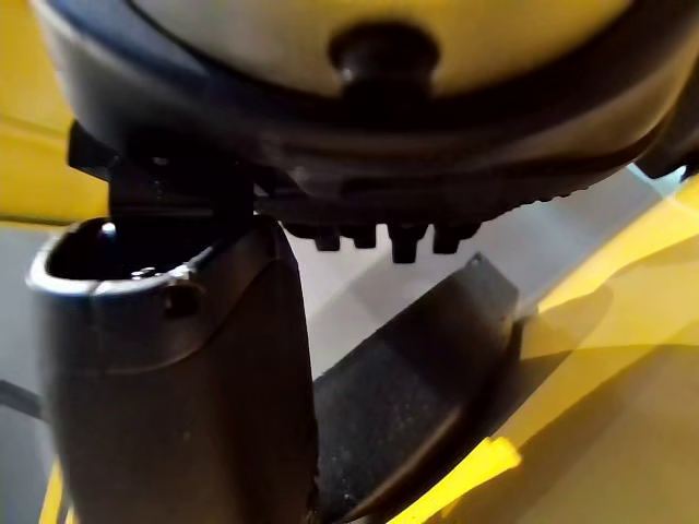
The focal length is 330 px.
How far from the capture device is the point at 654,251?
12.2 cm

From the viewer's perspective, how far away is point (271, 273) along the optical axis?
0.204ft

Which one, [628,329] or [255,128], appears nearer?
[255,128]

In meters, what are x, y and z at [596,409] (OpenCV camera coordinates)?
(0.063, 0.038, 0.086)

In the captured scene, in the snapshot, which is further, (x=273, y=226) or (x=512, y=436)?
(x=512, y=436)

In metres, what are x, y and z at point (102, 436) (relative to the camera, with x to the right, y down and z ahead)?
(-0.037, 0.025, 0.048)

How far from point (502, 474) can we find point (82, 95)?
117 millimetres

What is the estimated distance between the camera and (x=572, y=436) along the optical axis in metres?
0.083

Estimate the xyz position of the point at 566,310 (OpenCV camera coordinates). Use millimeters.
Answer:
(72, 15, 112)

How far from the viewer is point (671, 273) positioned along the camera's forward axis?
11.3cm

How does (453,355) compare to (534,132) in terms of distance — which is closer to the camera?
(534,132)

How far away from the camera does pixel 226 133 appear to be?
0.174 feet

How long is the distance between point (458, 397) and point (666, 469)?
0.151ft

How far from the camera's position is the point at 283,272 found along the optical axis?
0.215 ft

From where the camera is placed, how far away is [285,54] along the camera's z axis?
0.046 m

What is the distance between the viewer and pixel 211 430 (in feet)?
0.172

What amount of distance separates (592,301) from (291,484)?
109 mm

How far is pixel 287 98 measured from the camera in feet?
0.169

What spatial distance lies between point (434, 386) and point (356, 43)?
0.088m

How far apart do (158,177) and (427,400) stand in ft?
0.285
